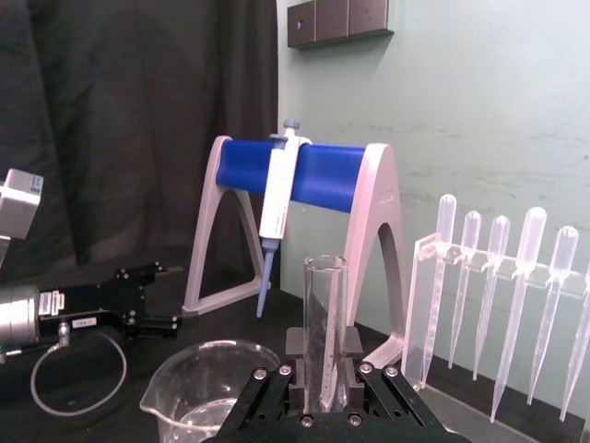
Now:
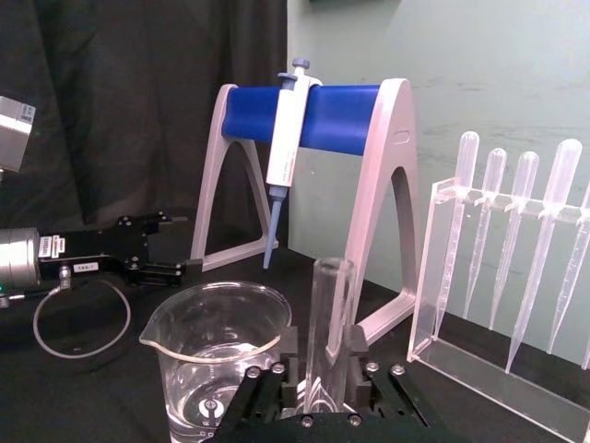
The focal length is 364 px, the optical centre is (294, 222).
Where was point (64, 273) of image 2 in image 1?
[64, 330]
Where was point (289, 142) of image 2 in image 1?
[281, 198]
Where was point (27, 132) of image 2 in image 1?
[35, 203]
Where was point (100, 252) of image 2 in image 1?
[98, 307]
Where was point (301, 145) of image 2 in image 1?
[293, 199]
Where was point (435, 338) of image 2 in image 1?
[423, 385]
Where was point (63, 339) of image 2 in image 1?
[57, 393]
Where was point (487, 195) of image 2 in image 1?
[465, 252]
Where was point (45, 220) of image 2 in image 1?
[39, 262]
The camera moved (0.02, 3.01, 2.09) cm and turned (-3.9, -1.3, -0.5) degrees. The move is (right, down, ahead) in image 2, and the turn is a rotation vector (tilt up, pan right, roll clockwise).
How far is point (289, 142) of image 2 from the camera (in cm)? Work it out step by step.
Match in image 1: (281, 198)
Lens distortion: small
Without the rotation = (281, 198) rotated by (3.9, 1.3, 0.5) degrees = (290, 173)
Disparity in y = 173 - 142 = 31 px
Pixels from centre = 173 - 222 = -49 px
Depth = (focal length * move down - pixels from centre * move ahead) / disparity = (364 * 3.01 - (-49) * 2.09) / 31 = (1095.64 - (-102.41)) / 31 = 1198.05 / 31 = 38.6 cm
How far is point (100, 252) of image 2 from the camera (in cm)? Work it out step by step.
Match in image 1: (98, 307)
Lens distortion: small
Without the rotation = (98, 307) rotated by (3.9, 1.3, 0.5) degrees = (110, 279)
Disparity in y = 279 - 252 = 27 px
Pixels from centre = 279 - 222 = 57 px
Depth = (focal length * move down - pixels from centre * move ahead) / disparity = (364 * 3.01 - 57 * 2.09) / 27 = (1095.64 - 119.13) / 27 = 976.51 / 27 = 36.2 cm
